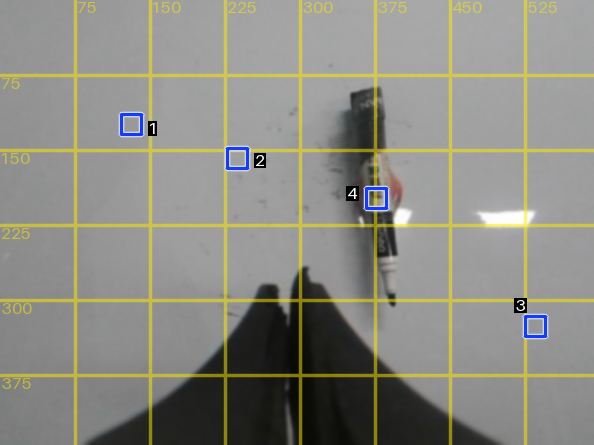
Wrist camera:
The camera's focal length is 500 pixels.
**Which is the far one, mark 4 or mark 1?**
Mark 1.

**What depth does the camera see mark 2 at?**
14.4 in.

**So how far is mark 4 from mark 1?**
7.6 in.

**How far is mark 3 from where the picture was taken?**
13.2 in.

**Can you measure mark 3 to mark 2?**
9.2 in.

